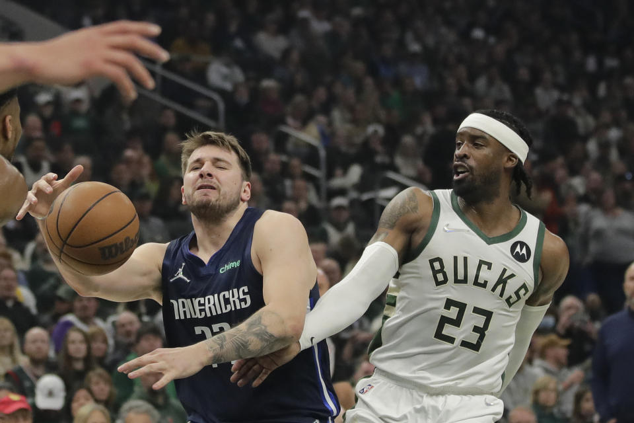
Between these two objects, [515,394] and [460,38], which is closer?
[515,394]

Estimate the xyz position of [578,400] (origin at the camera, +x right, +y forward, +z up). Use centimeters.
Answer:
(214, 778, -155)

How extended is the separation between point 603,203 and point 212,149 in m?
7.77

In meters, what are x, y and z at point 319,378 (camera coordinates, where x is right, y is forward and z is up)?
(0.01, 4.20, -0.74)

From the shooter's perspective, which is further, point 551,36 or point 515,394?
point 551,36

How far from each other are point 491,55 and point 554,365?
8.75 m

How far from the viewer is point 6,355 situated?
6832 mm

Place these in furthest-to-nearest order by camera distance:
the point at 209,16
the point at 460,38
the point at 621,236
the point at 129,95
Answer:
the point at 460,38 → the point at 209,16 → the point at 621,236 → the point at 129,95

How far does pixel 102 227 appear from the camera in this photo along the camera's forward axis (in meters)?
3.90

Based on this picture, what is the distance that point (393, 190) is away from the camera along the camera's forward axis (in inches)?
456

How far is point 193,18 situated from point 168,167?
3.64m

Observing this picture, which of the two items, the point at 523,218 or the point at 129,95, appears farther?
the point at 523,218

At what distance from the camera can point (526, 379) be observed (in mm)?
8016

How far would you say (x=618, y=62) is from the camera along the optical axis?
17.3m

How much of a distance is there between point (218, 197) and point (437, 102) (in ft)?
34.6

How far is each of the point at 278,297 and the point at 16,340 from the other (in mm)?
3766

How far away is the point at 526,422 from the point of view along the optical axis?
23.0 feet

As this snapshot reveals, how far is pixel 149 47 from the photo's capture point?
2227 mm

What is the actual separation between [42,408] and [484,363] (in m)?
3.44

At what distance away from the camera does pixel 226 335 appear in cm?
365

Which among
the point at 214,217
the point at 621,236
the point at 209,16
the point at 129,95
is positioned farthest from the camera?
the point at 209,16

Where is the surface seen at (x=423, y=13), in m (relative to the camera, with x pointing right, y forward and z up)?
(1.84, 16.36, 3.41)

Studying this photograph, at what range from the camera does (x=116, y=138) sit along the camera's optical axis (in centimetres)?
1030
